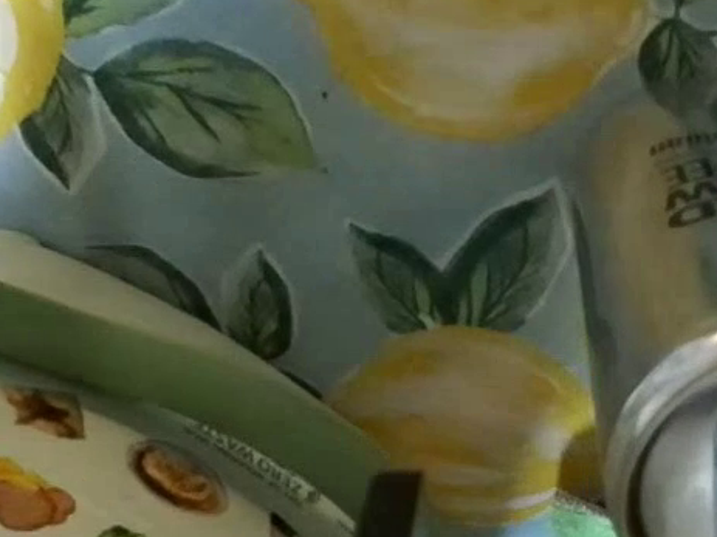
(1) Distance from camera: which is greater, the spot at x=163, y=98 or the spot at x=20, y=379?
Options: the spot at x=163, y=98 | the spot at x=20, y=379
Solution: the spot at x=163, y=98
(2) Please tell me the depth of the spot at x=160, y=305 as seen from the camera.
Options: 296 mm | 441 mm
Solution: 296 mm
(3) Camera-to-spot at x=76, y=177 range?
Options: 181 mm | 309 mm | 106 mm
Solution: 309 mm
